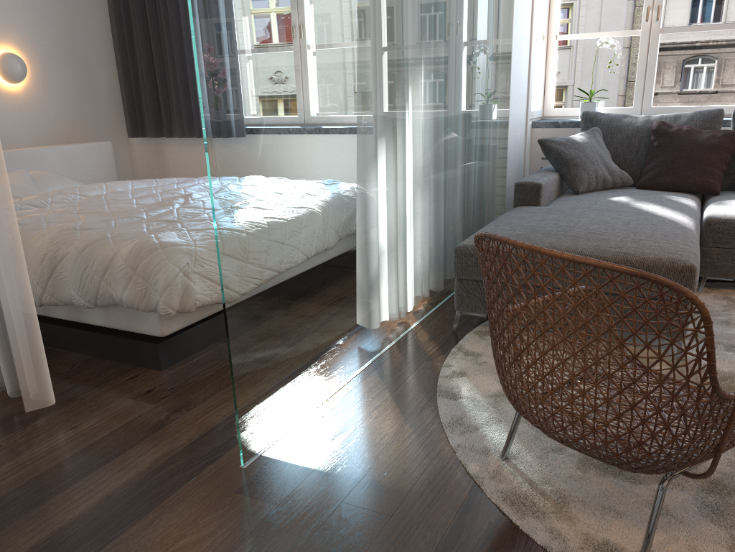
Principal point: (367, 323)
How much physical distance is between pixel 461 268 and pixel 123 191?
76.3 inches

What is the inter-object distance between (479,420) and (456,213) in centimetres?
153

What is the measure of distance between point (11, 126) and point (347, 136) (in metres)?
3.46

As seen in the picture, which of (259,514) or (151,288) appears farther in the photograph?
(151,288)

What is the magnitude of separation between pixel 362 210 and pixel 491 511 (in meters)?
1.21

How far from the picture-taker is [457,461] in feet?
6.22

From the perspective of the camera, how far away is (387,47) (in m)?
2.39

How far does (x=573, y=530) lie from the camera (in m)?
1.57

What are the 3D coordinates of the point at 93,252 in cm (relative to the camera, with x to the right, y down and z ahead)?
(-107, -28, 249)

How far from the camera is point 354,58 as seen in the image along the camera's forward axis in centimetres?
218

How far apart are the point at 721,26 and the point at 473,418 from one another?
360cm

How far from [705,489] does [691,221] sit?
1715mm

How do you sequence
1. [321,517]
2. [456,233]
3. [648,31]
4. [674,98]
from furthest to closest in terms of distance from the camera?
1. [674,98]
2. [648,31]
3. [456,233]
4. [321,517]

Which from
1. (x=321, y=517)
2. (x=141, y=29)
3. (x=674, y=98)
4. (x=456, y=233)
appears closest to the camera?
(x=321, y=517)

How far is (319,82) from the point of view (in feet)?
6.58

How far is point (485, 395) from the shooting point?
7.47 feet

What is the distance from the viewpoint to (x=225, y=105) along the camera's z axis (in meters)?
1.62

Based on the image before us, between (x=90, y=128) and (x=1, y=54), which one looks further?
(x=90, y=128)

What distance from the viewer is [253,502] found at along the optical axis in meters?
1.74

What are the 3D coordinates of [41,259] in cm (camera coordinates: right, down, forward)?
(-132, -26, 257)

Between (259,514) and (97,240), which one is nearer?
(259,514)

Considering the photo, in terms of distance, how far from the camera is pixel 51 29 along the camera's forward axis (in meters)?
4.69

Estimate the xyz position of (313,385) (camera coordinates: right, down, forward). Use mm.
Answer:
(-189, 215, 2216)
